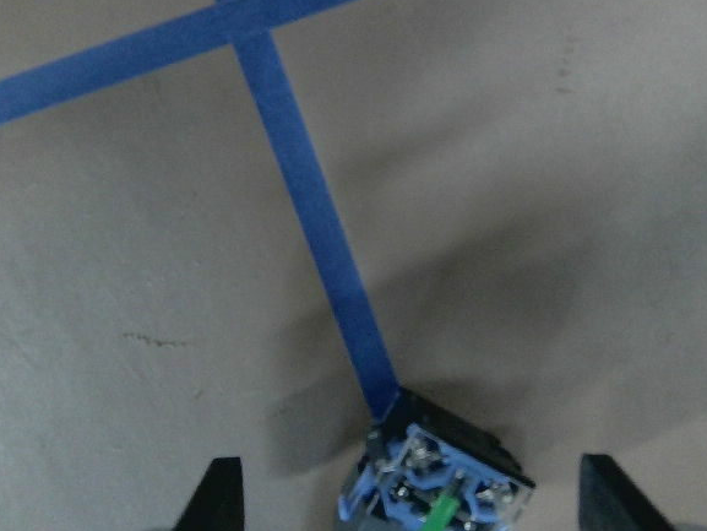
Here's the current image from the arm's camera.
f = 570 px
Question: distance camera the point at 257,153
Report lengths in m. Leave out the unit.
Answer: 0.150

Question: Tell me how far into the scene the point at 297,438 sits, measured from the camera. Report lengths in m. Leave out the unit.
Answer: 0.160

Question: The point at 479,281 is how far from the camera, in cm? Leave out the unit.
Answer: 15.6

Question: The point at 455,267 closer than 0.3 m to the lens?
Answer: yep

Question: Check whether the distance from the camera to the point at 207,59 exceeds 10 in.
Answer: nope

